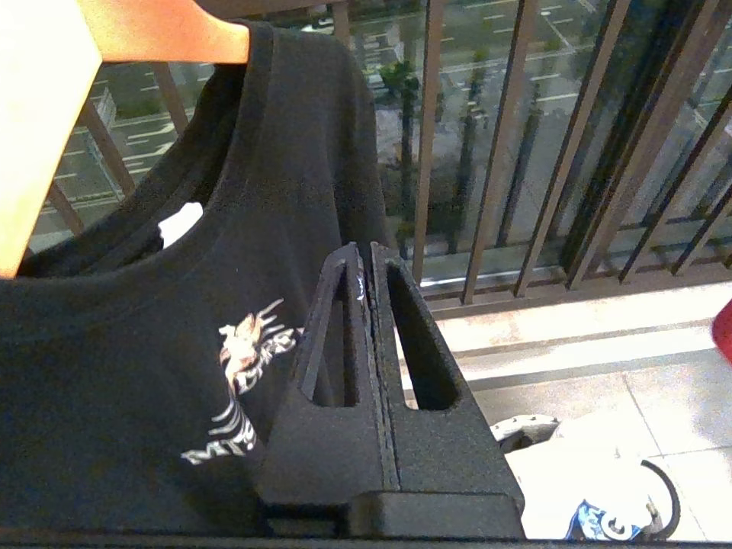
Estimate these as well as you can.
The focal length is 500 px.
How far does the surface at x=525, y=354 lie from the point of view of this shot? I need it in m. Tell me briefly.
=> Estimated at 1.22 m.
How far does the surface at x=455, y=338 lie from the point of view of this shot? I need it in m. Tell me briefly.
=> Estimated at 1.23 m.
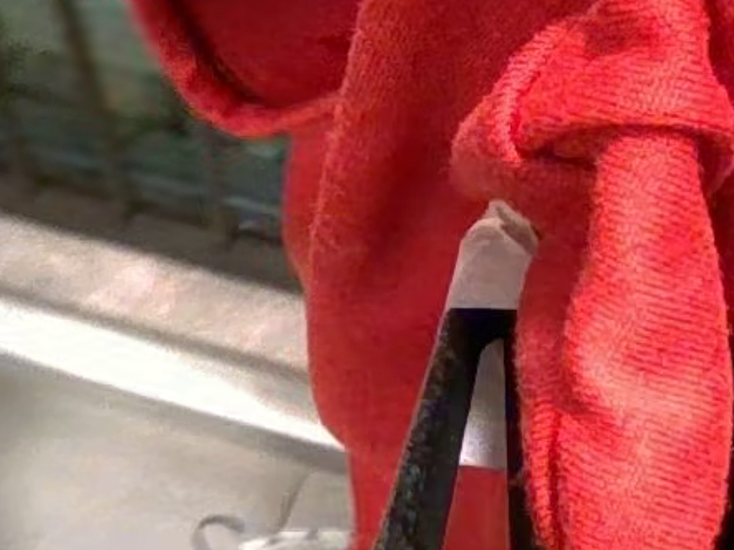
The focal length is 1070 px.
How far does the surface at x=176, y=257 lie from the point of view of this shot? I need it in m. Tell me briefly.
=> Estimated at 1.31 m.
How far does the surface at x=98, y=499 lie from the point of view of this shot? I need it in m. Tell me briefly.
=> Estimated at 1.42 m.
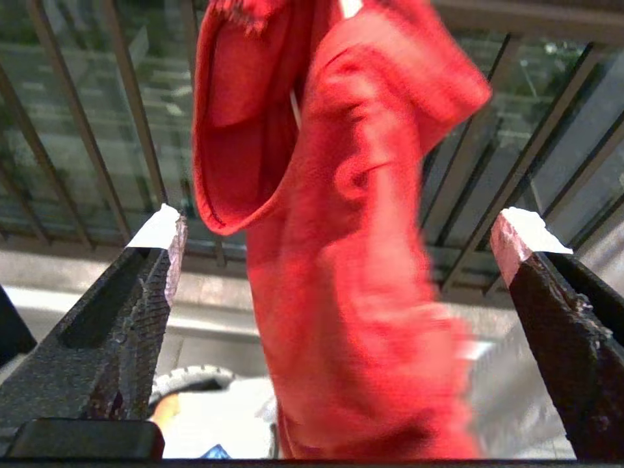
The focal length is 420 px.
How far does the surface at x=166, y=38 lie from the point of view of this shot? I need it in m. Tell me briefly.
=> Estimated at 0.70 m.
How far does the surface at x=189, y=200 lie from the point of view of this shot? I need it in m. Tell me briefly.
=> Estimated at 1.02 m.
